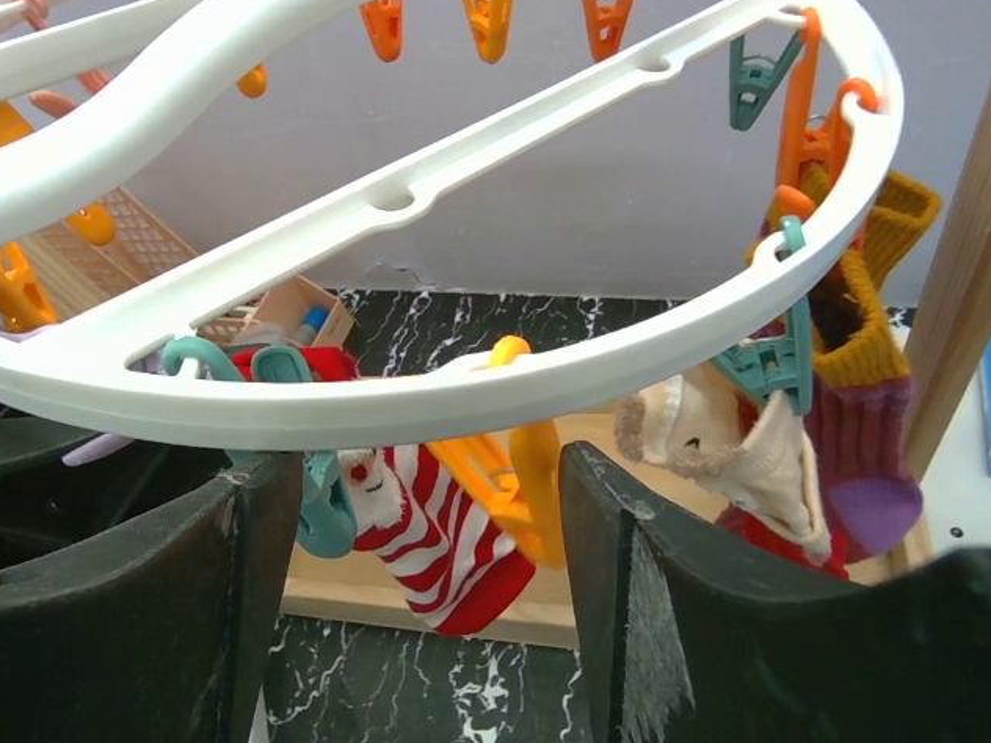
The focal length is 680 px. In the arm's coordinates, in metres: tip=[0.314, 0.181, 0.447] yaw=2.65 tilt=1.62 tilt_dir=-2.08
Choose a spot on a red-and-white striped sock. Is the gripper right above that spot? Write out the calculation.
Red-and-white striped sock: at (463, 571)
Going straight down, the gripper lands at: (426, 454)
Offset right in the image ≈ -0.048 m (as if seen from straight overhead; perspective puts the point's pixel right of the landing spot)
Offset up in the image ≈ 0.062 m (as if seen from straight overhead; perspective puts the point's pixel below the landing spot)
Image right, in the arm's axes = (cos(yaw), sin(yaw)) = (cos(2.65), sin(2.65)) = (-0.882, 0.472)
Image up, in the arm's axes = (-sin(yaw), cos(yaw)) = (-0.472, -0.882)
Move = offset right × image right + offset up × image up = -0.048 × (-0.882, 0.472) + 0.062 × (-0.472, -0.882) = (0.013, -0.077) m
New position = tip + move = (0.314, 0.181) + (0.013, -0.077) = (0.327, 0.104) m
Length of the move = √(0.013² + (-0.077)²) = 0.078 m
Lined up (within 0.02 m)? 0.078 ≥ 0.02, so no
